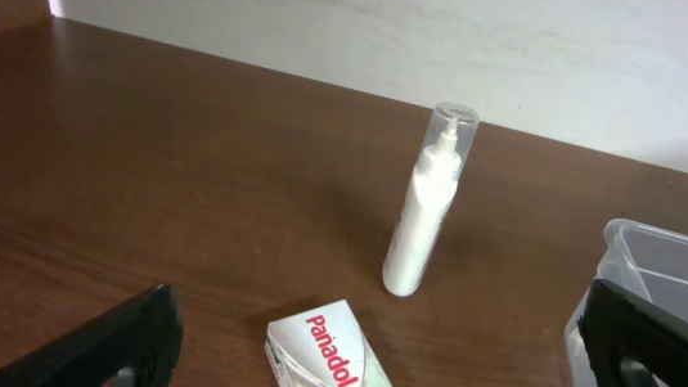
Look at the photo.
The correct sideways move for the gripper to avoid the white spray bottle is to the left.
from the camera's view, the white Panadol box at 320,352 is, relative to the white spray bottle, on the left.
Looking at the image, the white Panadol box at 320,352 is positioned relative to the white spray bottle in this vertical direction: down.
